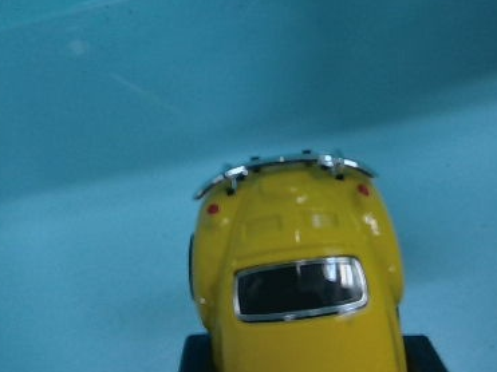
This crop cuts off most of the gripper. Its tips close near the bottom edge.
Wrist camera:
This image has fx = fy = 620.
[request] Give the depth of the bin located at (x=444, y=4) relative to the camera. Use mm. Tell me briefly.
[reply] About 193 mm from the camera.
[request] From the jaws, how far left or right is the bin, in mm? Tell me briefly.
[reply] It comes to 45 mm right.
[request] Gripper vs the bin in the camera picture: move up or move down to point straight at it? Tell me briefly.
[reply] Looks like up.
